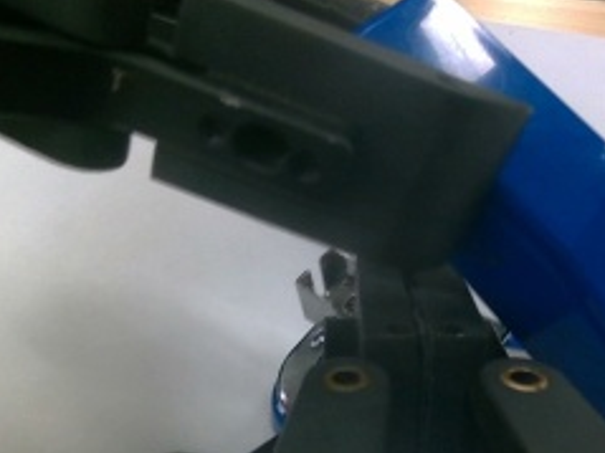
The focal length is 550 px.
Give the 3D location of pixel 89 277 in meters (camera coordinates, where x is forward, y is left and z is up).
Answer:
(0.221, 0.082, -0.020)

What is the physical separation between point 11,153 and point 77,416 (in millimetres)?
198

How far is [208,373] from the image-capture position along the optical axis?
17.2 centimetres

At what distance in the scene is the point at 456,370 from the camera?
0.082 m

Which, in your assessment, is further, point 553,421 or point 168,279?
point 168,279

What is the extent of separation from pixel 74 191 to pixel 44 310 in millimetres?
78

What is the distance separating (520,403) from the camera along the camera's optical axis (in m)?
0.069

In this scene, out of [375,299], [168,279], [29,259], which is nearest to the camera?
[375,299]

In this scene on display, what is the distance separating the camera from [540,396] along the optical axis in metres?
0.070

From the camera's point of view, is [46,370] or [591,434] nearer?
[591,434]

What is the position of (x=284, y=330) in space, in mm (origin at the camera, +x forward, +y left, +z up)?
(178, 5, -34)

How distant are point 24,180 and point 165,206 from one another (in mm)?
93

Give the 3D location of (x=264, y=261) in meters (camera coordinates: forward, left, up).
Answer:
(0.205, 0.013, -0.013)

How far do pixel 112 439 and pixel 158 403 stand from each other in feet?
0.051

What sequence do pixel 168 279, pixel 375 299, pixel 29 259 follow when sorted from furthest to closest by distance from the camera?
1. pixel 29 259
2. pixel 168 279
3. pixel 375 299

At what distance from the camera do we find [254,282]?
0.649ft

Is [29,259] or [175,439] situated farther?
[29,259]

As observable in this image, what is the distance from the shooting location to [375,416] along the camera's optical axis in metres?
0.069

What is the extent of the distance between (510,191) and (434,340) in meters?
0.026

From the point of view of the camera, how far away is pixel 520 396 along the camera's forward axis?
2.76 inches

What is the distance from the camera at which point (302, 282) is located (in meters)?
0.137

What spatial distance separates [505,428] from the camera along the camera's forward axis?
6.6cm

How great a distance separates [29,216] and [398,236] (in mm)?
250
